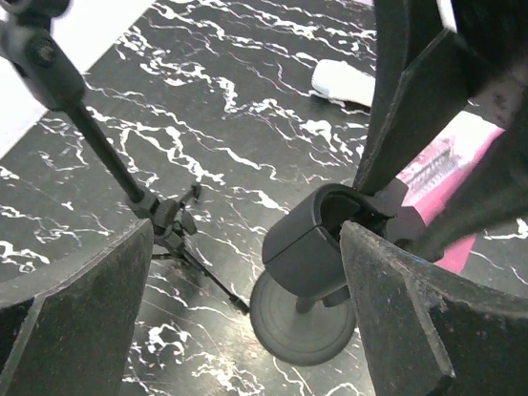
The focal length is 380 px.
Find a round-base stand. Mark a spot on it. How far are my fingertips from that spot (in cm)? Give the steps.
Where the fingertips would meet: pixel (246, 230), depth ≈ 14.9 cm
Round-base stand: pixel (303, 333), depth ≈ 37.9 cm
Forward = object depth - fingertip depth = 37.9 - 14.9 = 23.0 cm
Right of the fingertips ≈ 5.5 cm
Down from the fingertips ≈ 13.4 cm
Distance = sqrt(forward^2 + right^2 + down^2) = sqrt(23.0^2 + 5.5^2 + 13.4^2) = 27.2 cm
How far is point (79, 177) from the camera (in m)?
0.477
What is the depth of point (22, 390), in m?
0.069
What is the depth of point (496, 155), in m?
0.126
